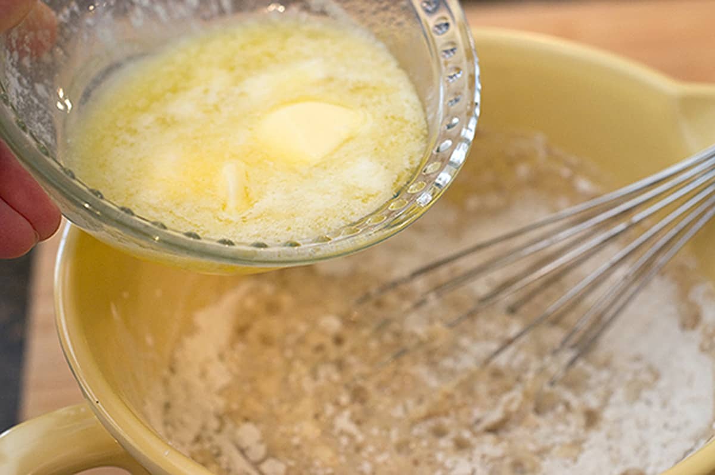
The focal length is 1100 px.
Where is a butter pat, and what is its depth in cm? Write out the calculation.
Position in the image: (307, 131)
Endpoints: (258, 140), (362, 121)
Span in pixels = sqrt((362 - 258)^2 + (140 - 121)^2) = 106 px
Actual span: about 2.7 cm
Depth = focal length * actual span / span in pixels = 1100 * 2.7 / 106 = 28.0 cm
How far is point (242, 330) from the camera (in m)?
0.357
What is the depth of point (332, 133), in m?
0.282
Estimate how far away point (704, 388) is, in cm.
32.4
